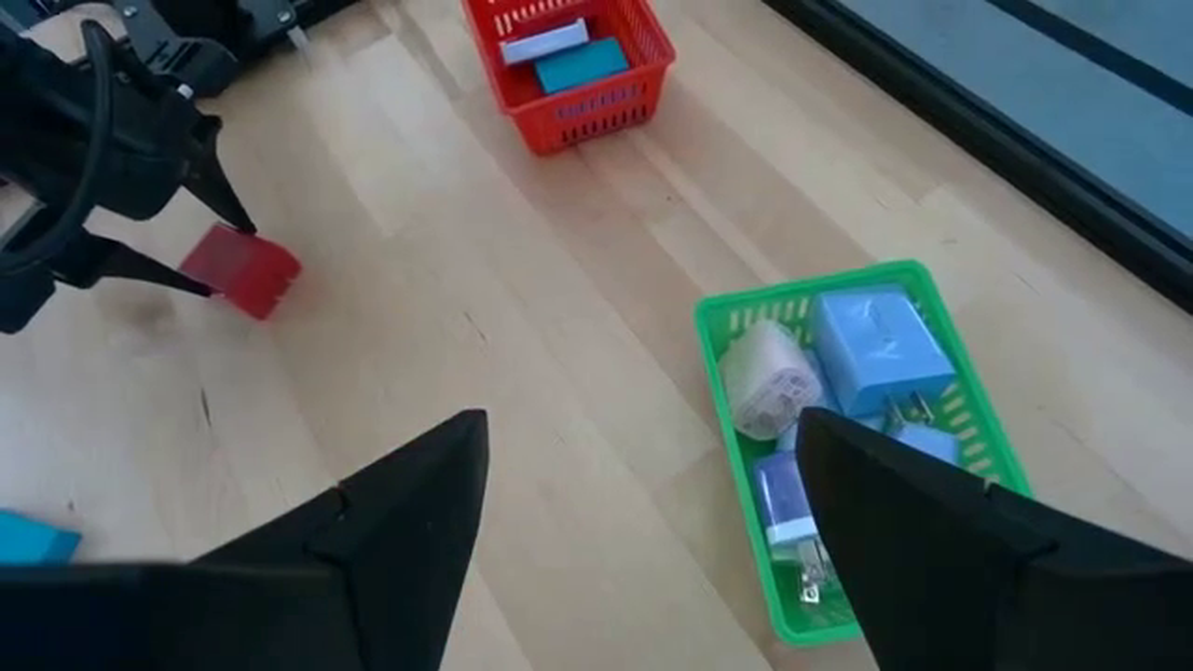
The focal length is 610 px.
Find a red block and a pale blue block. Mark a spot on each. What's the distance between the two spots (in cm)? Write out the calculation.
Red block: at (233, 261), depth ≈ 37.9 cm
Pale blue block: at (884, 360), depth ≈ 26.9 cm
Difference across the image ≈ 36.0 cm
Depth difference = 37.9 - 26.9 = 11.0 cm
Total distance = sqrt(difference across the image^2 + depth difference^2) = sqrt(36.0^2 + 11.0^2) = 37.6 cm
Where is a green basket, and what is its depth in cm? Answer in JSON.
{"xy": [809, 625], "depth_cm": 23.2}
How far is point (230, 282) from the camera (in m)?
0.372
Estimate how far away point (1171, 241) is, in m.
0.317
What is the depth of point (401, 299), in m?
0.386
